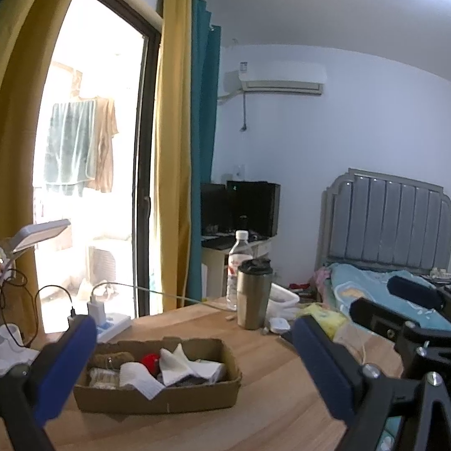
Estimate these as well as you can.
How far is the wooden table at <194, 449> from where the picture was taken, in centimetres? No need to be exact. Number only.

28

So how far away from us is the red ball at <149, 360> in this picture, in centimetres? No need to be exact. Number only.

41

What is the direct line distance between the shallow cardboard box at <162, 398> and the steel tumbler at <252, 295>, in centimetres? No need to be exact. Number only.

34

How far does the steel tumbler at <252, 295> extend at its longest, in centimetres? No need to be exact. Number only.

18

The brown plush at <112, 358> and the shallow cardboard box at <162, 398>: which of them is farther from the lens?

brown plush

